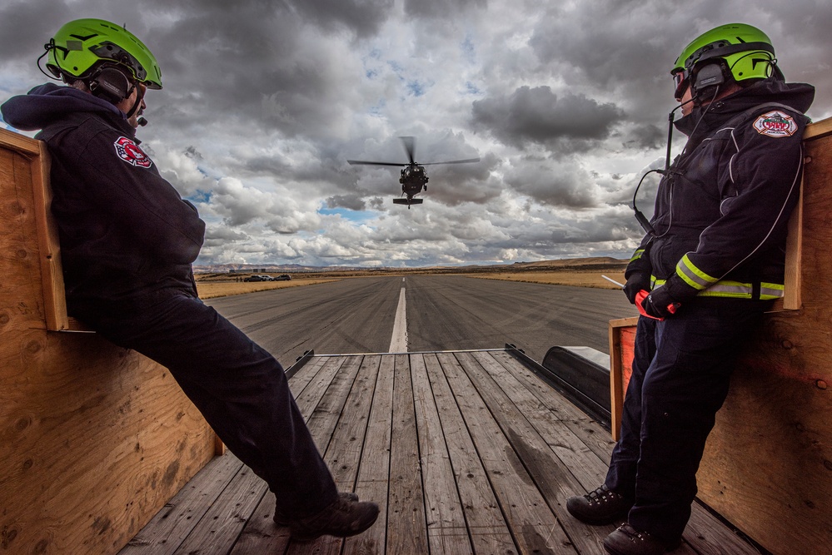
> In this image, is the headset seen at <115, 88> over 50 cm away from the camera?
Yes.
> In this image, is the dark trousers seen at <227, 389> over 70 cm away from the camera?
Yes.
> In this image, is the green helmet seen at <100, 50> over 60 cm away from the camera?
Yes.
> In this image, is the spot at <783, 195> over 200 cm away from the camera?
No.
